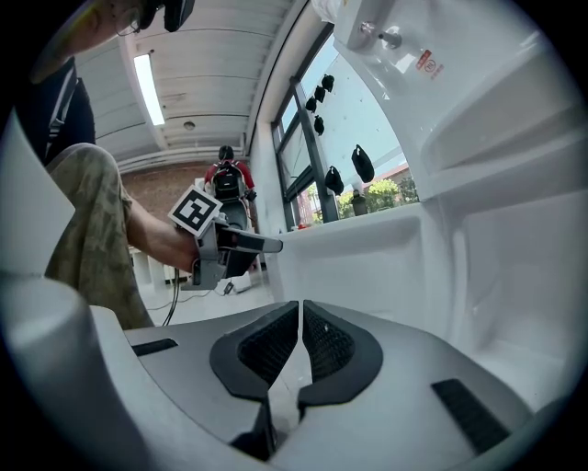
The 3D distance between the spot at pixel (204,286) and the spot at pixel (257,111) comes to 2830 millimetres.
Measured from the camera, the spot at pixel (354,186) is 973 millimetres away.
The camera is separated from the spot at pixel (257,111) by 1856 millimetres.
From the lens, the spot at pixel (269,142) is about 2050 millimetres away.
